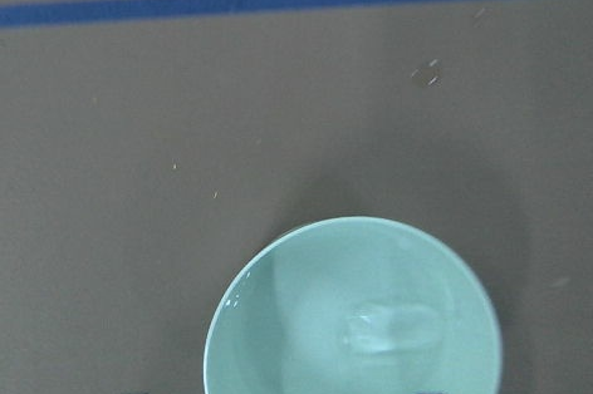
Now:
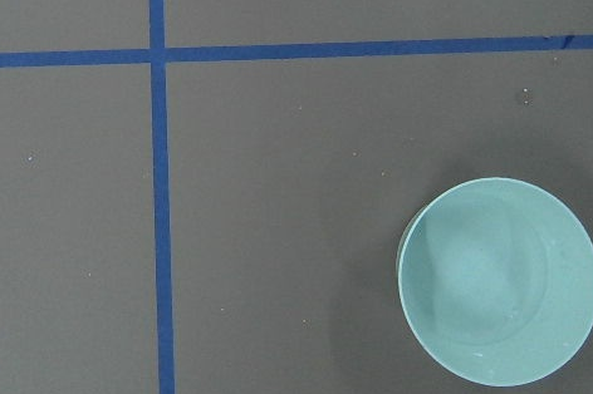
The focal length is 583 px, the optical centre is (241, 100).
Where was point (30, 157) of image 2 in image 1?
out of view
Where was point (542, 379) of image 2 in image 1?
out of view
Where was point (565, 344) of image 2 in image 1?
out of view
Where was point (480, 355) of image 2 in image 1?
out of view
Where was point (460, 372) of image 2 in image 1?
out of view
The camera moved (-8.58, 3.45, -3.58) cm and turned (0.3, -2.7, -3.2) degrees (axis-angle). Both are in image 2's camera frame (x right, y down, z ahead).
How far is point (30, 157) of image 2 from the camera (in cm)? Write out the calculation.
Same point in image 1: out of view, so can't triangulate
Depth ~ 39.1 cm
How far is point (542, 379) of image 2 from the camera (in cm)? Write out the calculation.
Same point in image 1: out of view, so can't triangulate
Depth ~ 38.6 cm
